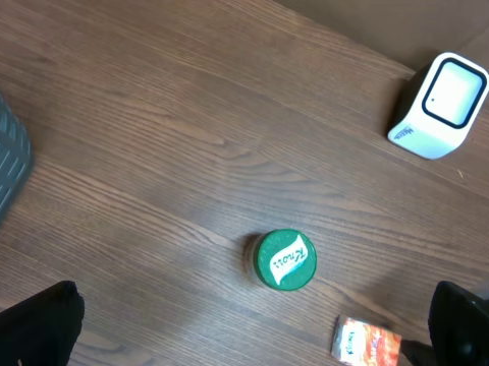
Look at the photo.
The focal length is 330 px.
The left/right gap between the gripper fingers and the green-lidded jar measures 0.043 m right.
Along its own axes, the gripper should go toward the orange packet by 0.152 m right and 0.282 m down.
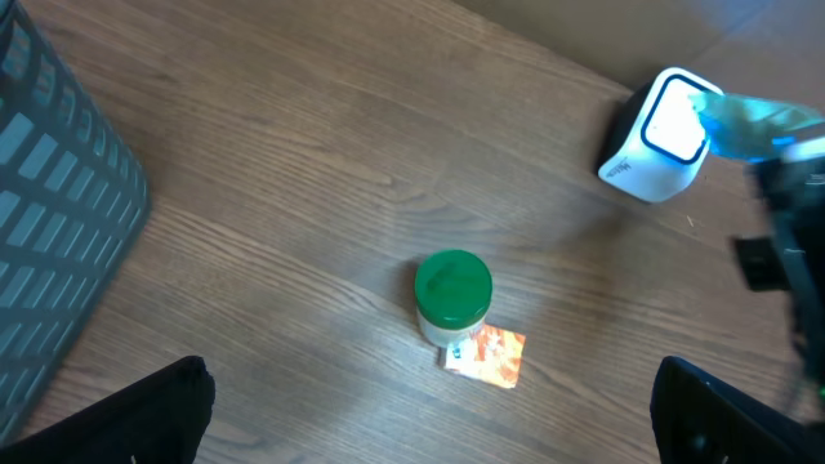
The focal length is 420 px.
The left/right gap between the gripper fingers and the orange packet measures 0.067 m right.
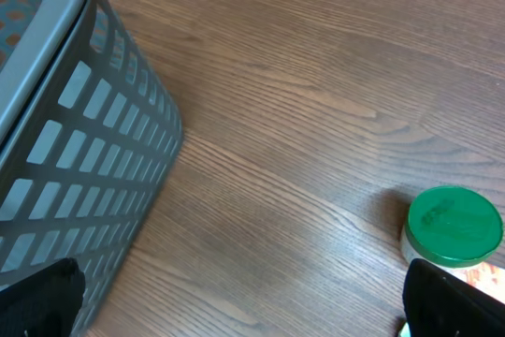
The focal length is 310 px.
The left/right gap between the gripper fingers and the green-lidded jar measures 0.184 m right.
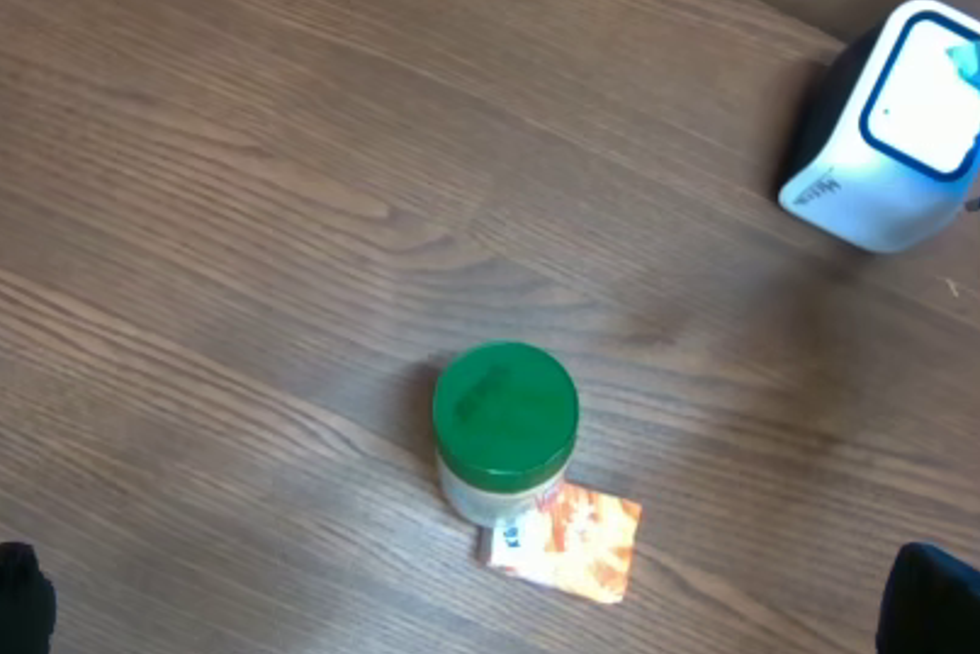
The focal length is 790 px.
The left/right gap between the gripper fingers and the green-lidded jar measures 0.034 m right.
